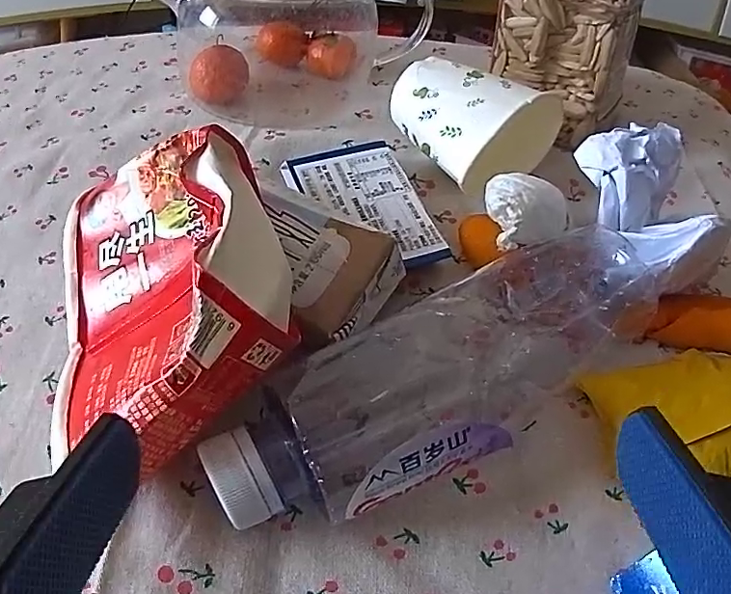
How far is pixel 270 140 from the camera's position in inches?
13.84

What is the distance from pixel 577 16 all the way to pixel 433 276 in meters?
0.192

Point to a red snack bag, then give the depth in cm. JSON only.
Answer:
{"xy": [160, 292], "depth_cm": 17.3}

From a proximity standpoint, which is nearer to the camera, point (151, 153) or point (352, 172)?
point (151, 153)

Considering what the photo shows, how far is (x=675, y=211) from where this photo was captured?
12.90 inches

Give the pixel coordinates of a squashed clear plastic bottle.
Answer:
(420, 360)

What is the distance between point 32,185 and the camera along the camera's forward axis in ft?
1.060

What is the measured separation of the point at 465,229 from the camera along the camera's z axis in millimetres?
290

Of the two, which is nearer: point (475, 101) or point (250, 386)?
point (250, 386)

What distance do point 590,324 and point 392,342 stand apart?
0.248 feet

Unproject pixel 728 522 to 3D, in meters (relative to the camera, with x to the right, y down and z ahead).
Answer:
(0.053, 0.035, 0.072)

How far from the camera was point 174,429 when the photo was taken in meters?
0.166

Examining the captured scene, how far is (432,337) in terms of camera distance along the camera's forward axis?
199mm

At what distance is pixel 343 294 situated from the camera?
0.742 feet

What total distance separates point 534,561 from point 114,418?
6.10 inches

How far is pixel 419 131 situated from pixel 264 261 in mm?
178

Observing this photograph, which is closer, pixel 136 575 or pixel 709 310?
pixel 136 575

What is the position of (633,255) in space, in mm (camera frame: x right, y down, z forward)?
(113, -16, 233)

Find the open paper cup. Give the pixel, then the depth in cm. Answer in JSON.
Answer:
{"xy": [469, 119], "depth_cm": 30.4}

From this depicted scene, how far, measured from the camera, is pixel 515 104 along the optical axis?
0.968 ft
